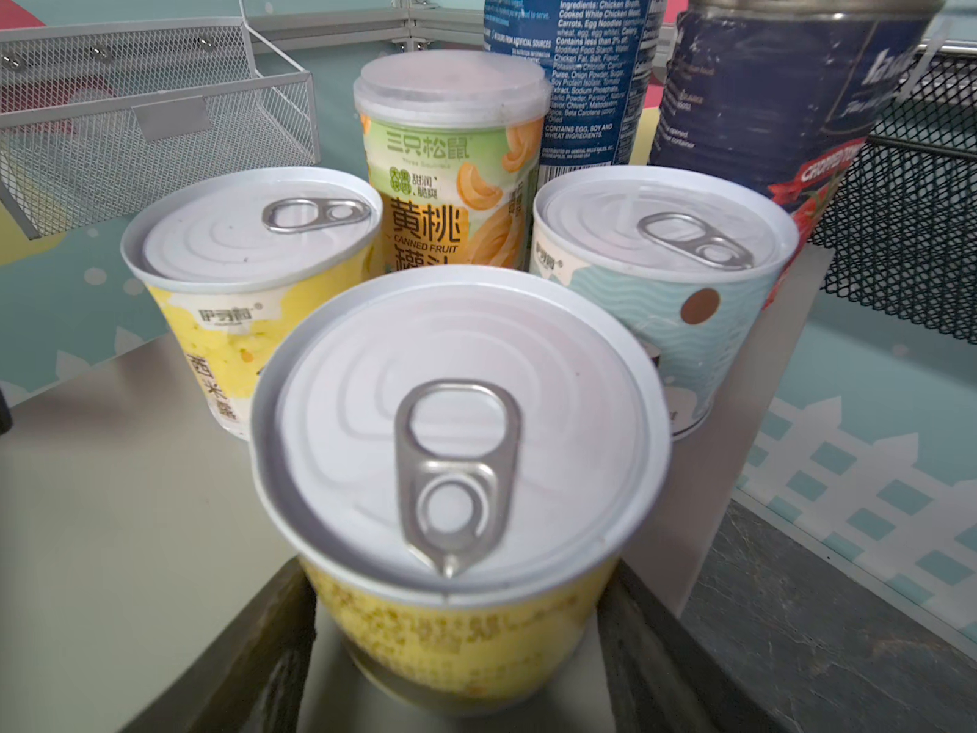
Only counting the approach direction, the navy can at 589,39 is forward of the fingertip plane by 0.15 m.
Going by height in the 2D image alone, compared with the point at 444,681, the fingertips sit higher.
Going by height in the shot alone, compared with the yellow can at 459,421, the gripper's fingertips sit lower.
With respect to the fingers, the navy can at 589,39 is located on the right.
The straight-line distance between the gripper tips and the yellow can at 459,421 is 0.04 m.
